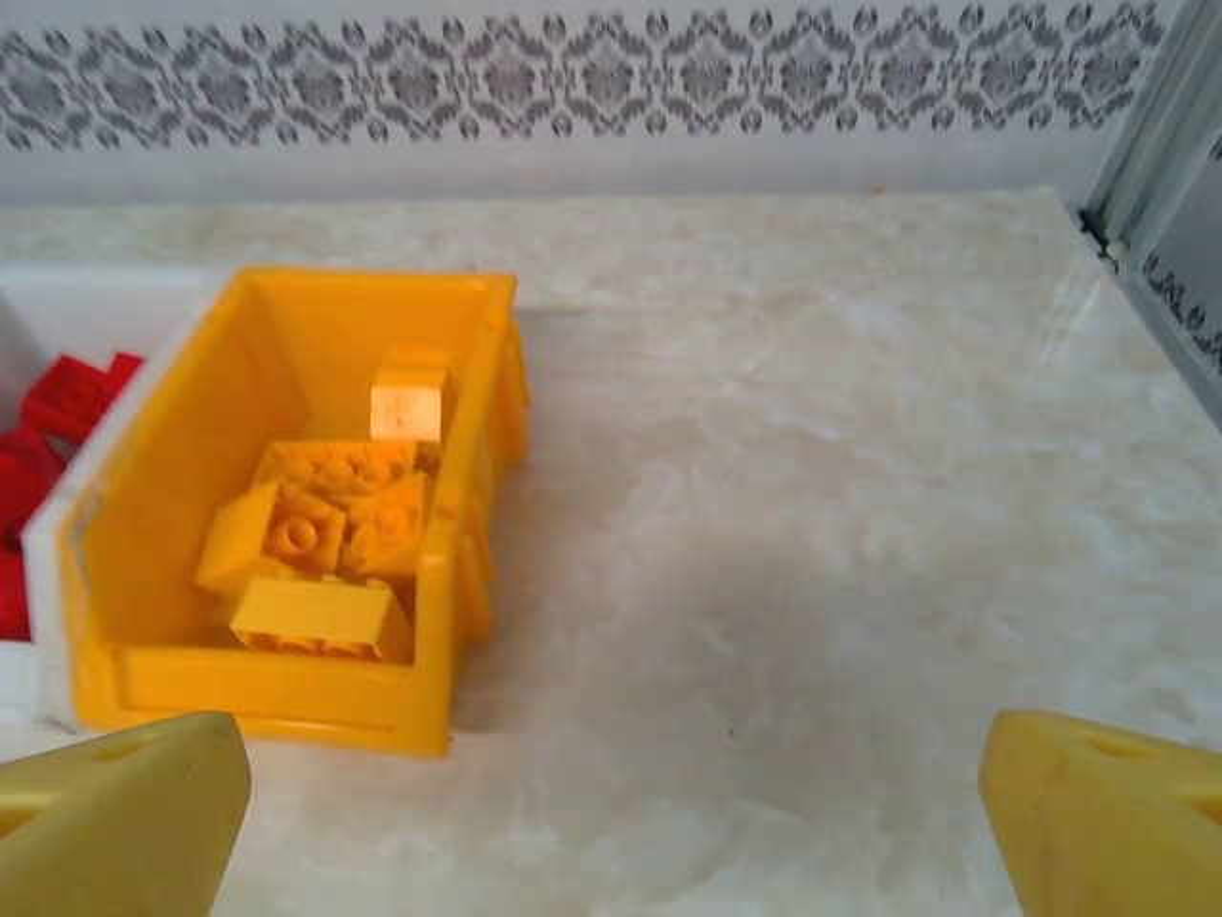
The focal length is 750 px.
- How broad is the orange-yellow bin located at <172, 516>? I need it in m. No need to be exact.
= 0.12
- what is distance of the orange-yellow bin located at <172, 516> to the camera
I need it in m. No need to be exact.
= 0.27
- please estimate depth for the white bin located at <20, 660>
I need it in m. No need to be exact.
= 0.23
